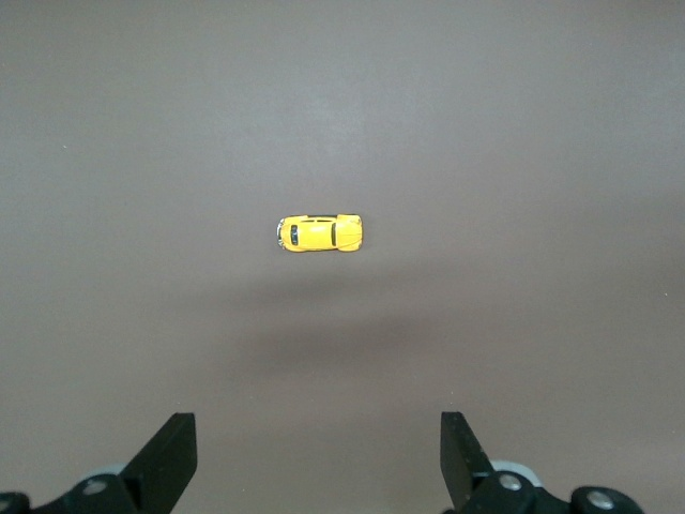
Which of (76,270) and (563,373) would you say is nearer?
(76,270)

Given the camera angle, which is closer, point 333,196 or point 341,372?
point 333,196

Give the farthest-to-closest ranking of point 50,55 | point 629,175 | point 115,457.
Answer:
point 115,457 → point 629,175 → point 50,55

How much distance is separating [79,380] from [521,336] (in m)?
0.630

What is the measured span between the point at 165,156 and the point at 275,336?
0.915 ft

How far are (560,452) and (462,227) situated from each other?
383 mm

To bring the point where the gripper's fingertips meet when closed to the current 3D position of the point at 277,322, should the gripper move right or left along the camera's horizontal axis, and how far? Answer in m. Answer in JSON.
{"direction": "left", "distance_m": 0.084}

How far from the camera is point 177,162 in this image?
1.749 feet

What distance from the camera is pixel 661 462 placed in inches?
25.11

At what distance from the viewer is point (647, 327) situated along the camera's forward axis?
0.599m

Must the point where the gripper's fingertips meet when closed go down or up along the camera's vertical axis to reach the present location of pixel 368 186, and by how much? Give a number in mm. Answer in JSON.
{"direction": "up", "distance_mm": 161}

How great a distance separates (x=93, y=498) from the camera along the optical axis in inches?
3.91

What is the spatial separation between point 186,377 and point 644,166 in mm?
696

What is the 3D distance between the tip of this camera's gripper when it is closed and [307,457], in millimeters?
505

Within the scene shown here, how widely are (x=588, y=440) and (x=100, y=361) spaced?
72.7 cm

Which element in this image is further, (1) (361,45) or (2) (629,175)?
(2) (629,175)

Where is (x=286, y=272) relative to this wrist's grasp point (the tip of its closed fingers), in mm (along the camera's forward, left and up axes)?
(400, 70, 48)

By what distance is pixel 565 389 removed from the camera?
61.1 cm

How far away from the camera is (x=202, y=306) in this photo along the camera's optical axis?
0.567 meters

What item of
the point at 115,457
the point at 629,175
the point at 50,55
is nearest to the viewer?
the point at 50,55

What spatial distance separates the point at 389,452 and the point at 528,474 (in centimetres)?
22.1

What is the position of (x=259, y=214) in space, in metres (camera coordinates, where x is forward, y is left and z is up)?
(0.549, 0.114, 0.062)

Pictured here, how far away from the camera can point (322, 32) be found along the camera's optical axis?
0.514 meters

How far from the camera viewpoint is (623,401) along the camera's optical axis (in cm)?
61.8

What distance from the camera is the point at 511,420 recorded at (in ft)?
2.019

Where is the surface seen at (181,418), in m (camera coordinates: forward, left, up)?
(0.144, 0.058, -0.055)

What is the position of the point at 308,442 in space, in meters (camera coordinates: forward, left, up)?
(0.609, 0.055, -0.267)
